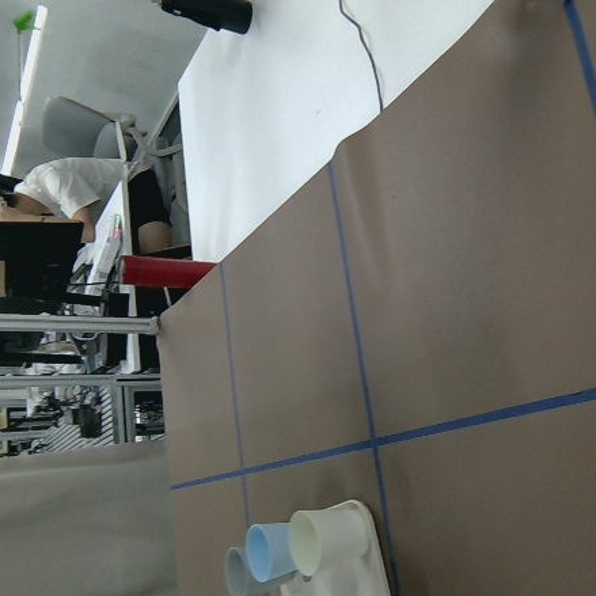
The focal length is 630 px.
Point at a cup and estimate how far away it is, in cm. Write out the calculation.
Pixel: (326, 536)
Edges: (290, 549), (364, 520)
Span in the image = √((364 − 290)² + (549 − 520)²) = 79 px
Actual span ≈ 10.0 cm
Distance = focal length × actual span ÷ span in the image = 630 × 10.0 ÷ 79 = 79.7 cm
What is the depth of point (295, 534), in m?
0.796
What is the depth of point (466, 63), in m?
0.669
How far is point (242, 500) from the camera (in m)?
1.109
